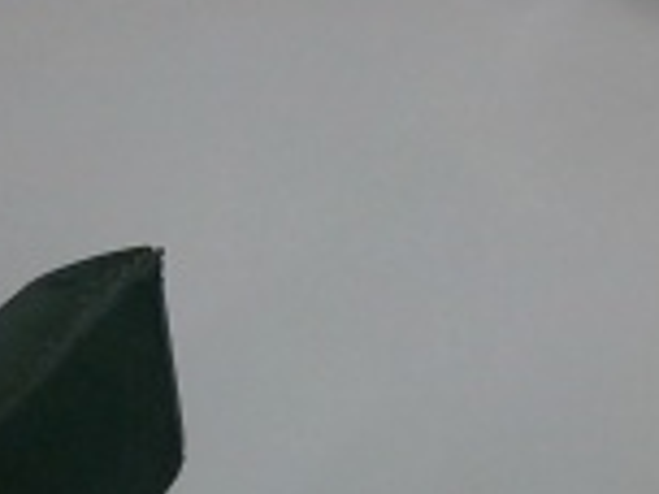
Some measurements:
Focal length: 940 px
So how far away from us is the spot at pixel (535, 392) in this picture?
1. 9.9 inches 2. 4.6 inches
1
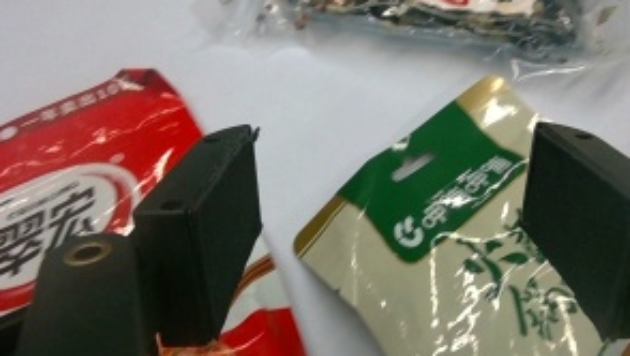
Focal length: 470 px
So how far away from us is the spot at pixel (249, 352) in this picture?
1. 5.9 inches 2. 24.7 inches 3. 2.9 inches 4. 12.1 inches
1
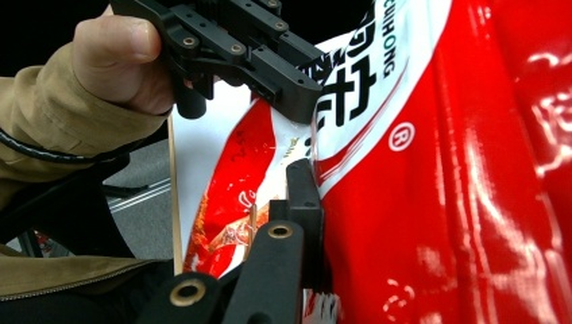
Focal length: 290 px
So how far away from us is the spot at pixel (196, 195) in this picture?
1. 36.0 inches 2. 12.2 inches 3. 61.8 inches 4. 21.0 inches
2
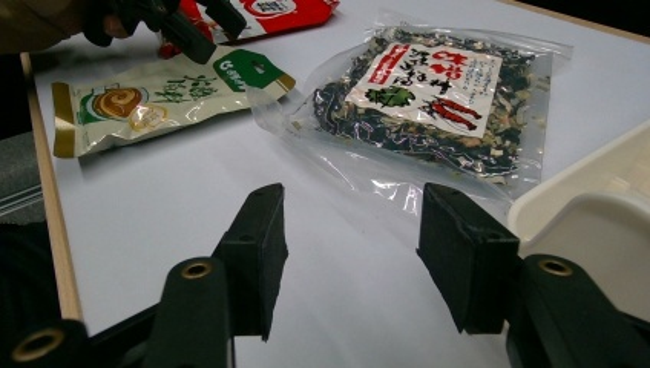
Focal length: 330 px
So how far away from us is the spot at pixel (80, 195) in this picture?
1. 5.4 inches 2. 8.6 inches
2
